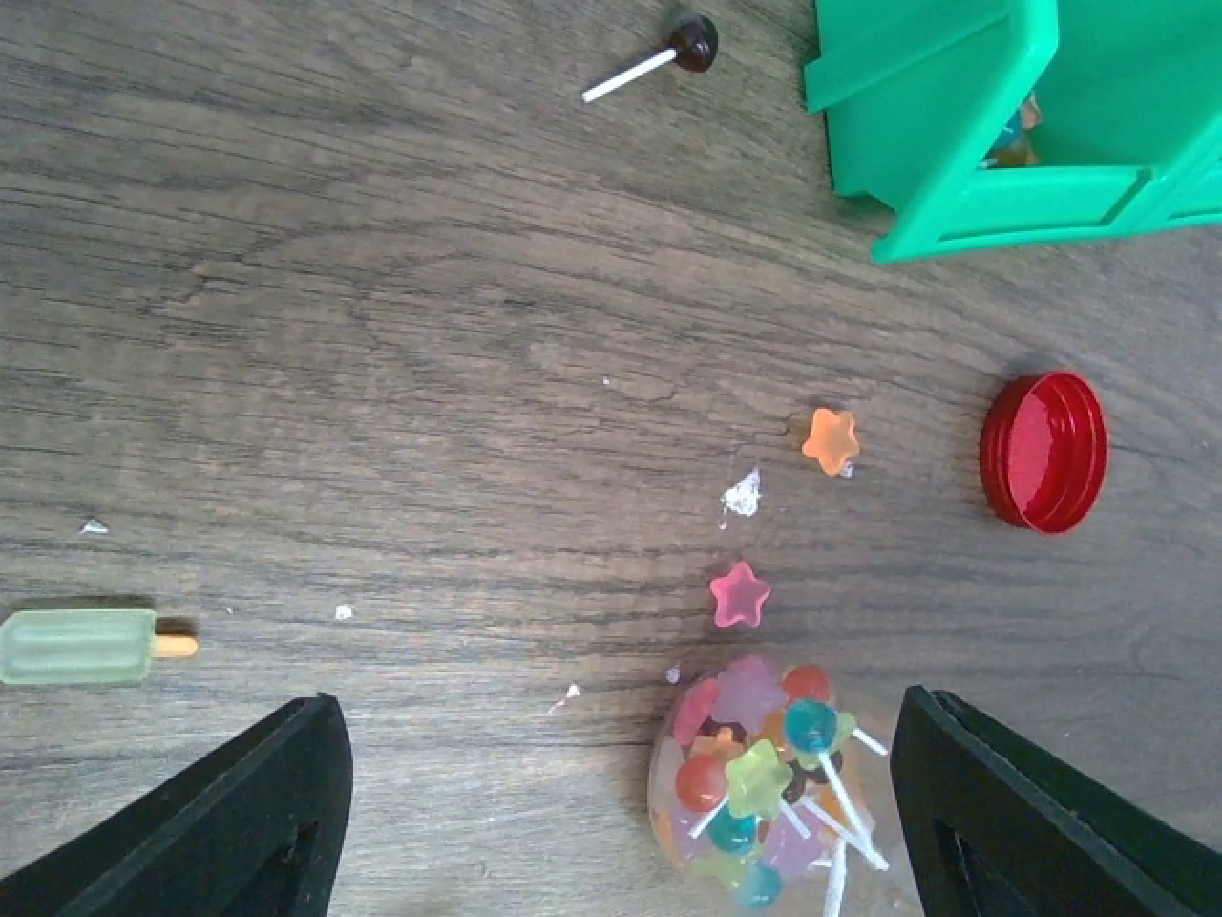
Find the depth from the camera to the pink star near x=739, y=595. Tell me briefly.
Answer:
I'd estimate 9.1 in.
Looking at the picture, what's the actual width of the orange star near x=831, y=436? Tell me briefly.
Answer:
Something like 0.7 in.
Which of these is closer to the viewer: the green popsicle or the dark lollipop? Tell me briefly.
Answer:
Should be the green popsicle.
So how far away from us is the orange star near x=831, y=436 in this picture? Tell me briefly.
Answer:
Roughly 9.5 in.
